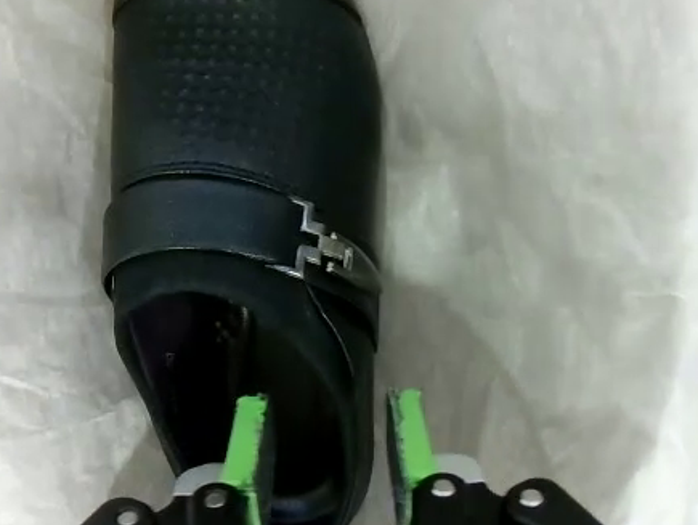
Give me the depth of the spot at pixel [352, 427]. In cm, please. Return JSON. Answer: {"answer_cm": 16.7}
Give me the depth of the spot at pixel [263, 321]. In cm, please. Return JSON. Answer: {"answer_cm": 14.9}
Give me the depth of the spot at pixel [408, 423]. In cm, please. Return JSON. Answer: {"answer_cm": 13.0}
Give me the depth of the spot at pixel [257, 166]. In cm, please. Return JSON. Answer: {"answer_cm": 15.6}
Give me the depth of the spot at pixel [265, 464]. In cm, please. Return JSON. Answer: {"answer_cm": 12.3}
